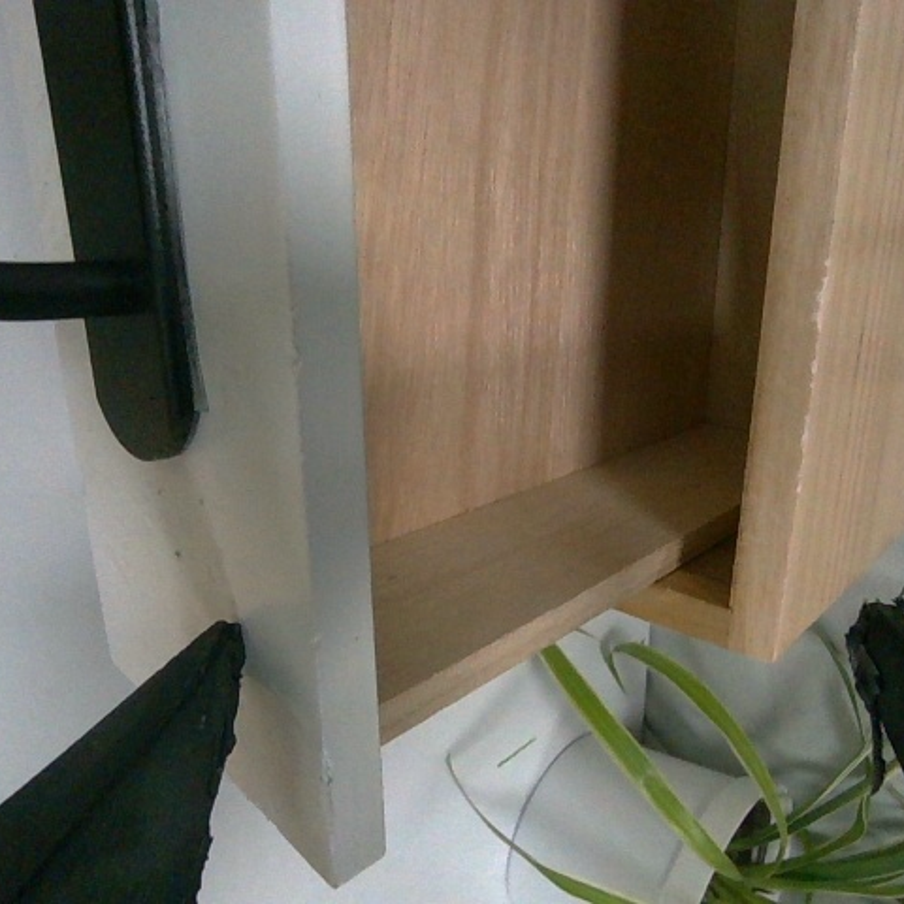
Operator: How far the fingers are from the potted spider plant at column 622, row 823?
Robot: about 41.6 cm
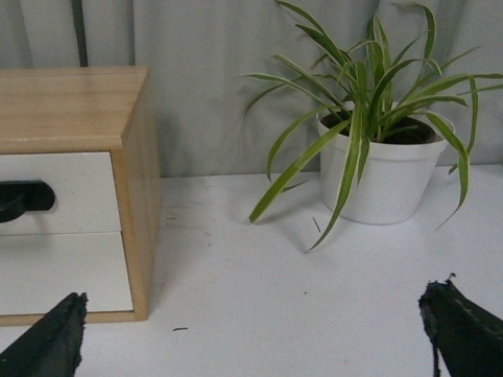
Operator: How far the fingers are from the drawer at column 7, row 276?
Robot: about 35.8 cm
